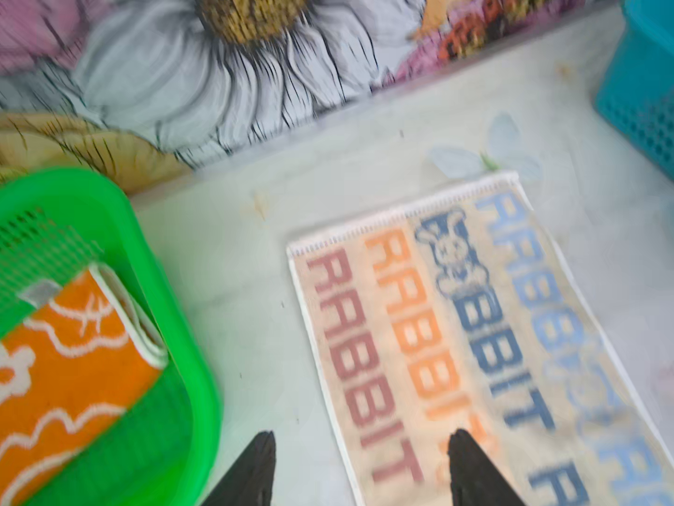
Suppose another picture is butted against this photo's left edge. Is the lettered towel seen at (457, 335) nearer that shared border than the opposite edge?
No

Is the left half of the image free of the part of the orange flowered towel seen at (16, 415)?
No

